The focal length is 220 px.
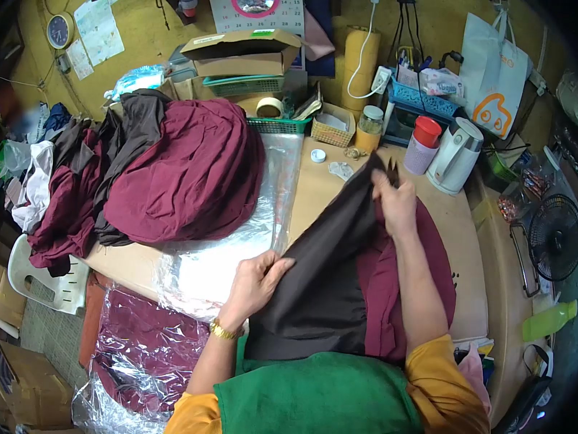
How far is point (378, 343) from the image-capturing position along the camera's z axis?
328 millimetres

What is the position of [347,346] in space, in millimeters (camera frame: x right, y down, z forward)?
(109, 229, 339)

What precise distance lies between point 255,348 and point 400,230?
329 millimetres

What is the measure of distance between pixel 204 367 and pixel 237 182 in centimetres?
39.7

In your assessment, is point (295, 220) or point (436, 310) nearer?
point (436, 310)

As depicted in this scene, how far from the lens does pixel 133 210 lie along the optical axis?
1.280 ft

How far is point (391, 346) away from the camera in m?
0.327

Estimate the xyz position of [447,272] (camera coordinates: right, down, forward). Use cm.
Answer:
(35.9, 12.0, 39.5)

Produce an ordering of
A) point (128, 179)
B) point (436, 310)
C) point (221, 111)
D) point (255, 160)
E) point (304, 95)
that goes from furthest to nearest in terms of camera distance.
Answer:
1. point (304, 95)
2. point (255, 160)
3. point (221, 111)
4. point (128, 179)
5. point (436, 310)

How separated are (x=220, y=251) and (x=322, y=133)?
44.8 cm

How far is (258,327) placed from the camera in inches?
14.31

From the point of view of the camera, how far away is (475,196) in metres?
0.651

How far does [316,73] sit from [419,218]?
58.1 centimetres

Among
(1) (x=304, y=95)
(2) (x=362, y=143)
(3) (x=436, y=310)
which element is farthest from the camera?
(1) (x=304, y=95)

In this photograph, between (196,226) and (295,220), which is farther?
(295,220)

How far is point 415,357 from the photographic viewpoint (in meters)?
0.264

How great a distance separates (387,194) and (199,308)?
15.86 inches

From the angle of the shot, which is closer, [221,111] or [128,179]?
[128,179]

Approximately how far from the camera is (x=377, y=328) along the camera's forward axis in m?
0.339

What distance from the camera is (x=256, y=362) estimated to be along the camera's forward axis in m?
0.366

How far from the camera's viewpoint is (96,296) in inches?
18.85

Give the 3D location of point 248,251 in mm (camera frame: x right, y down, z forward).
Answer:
(-89, 74, 476)

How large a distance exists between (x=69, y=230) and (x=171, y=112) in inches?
18.08
